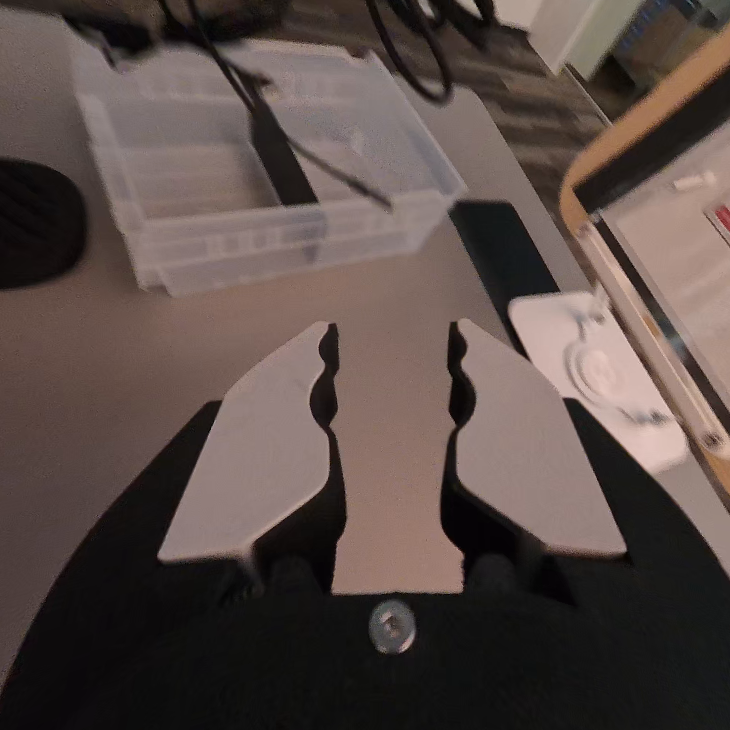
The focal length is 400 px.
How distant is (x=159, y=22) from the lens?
285mm

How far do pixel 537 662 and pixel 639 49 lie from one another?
399.7cm

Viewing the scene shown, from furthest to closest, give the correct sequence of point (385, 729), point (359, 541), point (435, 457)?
point (435, 457) → point (359, 541) → point (385, 729)

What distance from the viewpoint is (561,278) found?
516mm

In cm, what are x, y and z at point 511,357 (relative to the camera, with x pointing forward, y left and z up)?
(10.5, -4.0, 0.2)

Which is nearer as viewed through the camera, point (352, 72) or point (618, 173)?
point (618, 173)

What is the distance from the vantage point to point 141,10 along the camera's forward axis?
1.674 m

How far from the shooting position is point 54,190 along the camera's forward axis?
0.359 metres

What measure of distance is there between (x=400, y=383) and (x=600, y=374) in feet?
0.808

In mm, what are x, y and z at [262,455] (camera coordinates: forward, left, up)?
(82, 20, -18)

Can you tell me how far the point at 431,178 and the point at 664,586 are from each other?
1.383 feet

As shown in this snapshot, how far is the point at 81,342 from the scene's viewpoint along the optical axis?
0.327m

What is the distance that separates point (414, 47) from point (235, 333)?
2.644m

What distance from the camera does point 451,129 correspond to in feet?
1.967

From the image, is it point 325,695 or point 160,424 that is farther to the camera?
point 160,424

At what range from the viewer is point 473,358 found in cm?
10.5

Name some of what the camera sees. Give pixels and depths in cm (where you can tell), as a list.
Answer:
- clear plastic bin (211, 244)
- black rectangle (499, 249): 50.6 cm
- dark flat slab (280, 162): 39.9 cm

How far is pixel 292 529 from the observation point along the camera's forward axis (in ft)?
0.228
